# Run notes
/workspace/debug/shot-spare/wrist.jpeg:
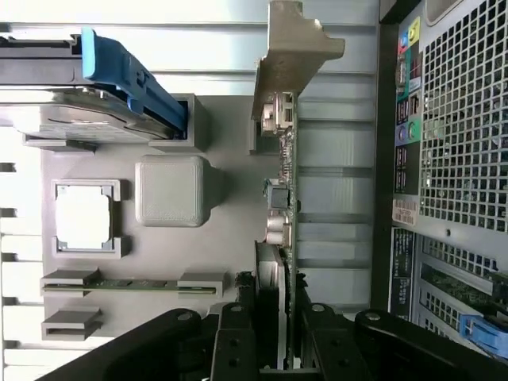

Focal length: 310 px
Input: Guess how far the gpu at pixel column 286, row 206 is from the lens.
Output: 5.6 inches
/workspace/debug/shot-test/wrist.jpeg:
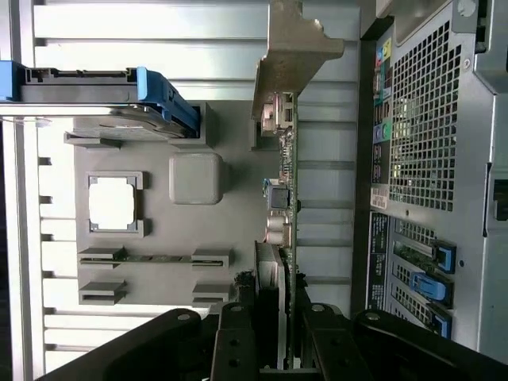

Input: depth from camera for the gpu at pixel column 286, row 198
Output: 5.6 inches
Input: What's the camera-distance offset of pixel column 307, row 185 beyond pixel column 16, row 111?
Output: 5.9 inches
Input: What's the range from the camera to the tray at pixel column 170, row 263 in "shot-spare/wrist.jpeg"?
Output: 10.6 inches
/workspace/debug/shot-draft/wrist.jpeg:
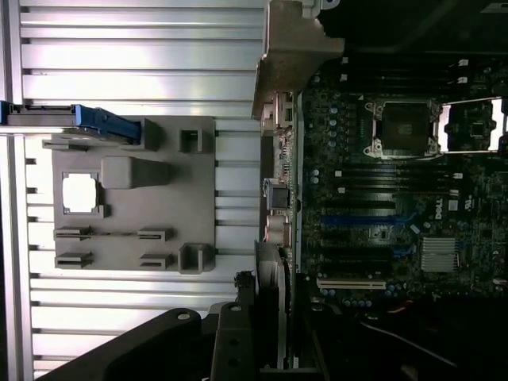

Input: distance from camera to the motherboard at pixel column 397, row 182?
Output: 15.7 inches
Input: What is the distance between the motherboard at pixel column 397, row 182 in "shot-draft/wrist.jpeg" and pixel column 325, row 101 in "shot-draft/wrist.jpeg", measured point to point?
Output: 5.4 inches
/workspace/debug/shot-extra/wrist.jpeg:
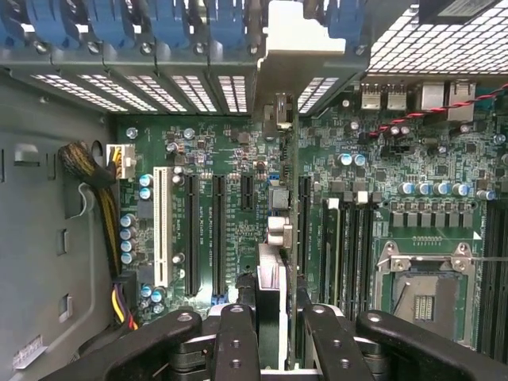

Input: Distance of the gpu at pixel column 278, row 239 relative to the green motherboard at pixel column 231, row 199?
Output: 4.0 inches
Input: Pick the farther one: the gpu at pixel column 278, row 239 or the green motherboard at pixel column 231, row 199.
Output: the green motherboard
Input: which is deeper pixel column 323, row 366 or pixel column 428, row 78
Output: pixel column 428, row 78
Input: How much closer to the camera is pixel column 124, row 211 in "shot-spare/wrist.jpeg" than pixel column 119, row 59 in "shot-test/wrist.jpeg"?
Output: 1.9 inches
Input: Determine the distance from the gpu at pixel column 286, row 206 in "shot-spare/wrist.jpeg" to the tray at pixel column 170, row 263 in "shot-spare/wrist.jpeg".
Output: 6.4 inches
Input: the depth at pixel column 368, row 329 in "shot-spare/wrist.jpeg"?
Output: 3.8 inches
